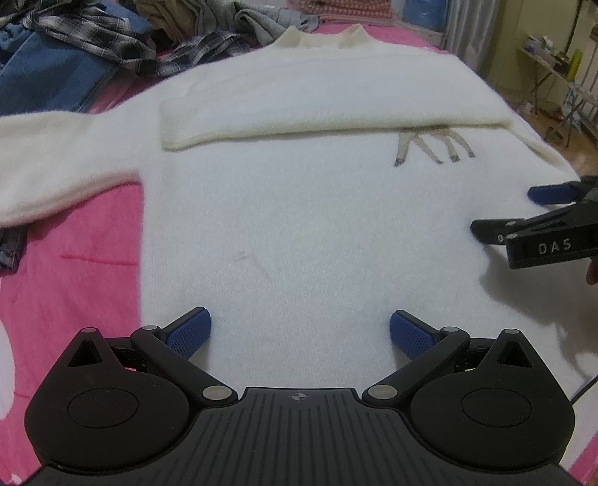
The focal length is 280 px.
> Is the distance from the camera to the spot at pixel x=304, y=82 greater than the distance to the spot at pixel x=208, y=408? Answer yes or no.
Yes.
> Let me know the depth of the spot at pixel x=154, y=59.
Somewhere near 0.300 m.
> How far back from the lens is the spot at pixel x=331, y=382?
0.129 m from the camera.
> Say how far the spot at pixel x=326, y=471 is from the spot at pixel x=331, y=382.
Best guess: 0.095 m.
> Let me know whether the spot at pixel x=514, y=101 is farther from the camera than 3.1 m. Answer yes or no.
No.
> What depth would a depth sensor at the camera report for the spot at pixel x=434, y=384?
I'd say 0.061 m.
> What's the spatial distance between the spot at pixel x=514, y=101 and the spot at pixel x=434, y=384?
Roughly 2.194 m.
